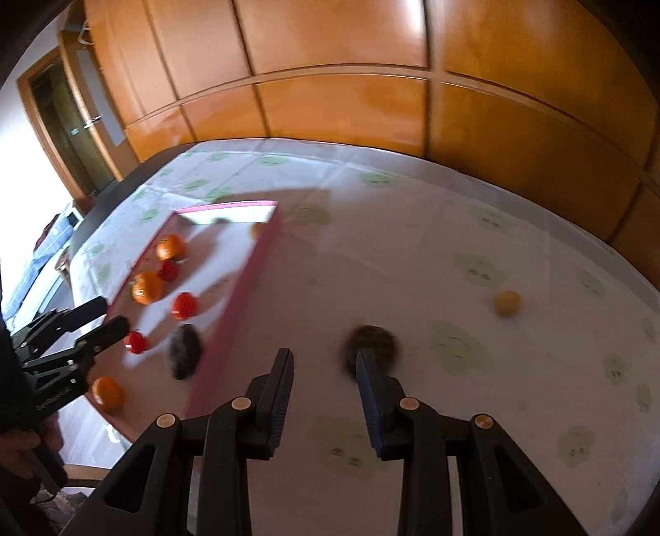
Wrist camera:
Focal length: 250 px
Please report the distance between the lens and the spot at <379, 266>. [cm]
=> 25 centimetres from the camera.
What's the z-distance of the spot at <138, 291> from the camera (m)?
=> Close to 0.24 metres.
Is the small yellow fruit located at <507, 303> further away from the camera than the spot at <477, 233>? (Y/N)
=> N.
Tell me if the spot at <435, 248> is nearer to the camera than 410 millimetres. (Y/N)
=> Y.
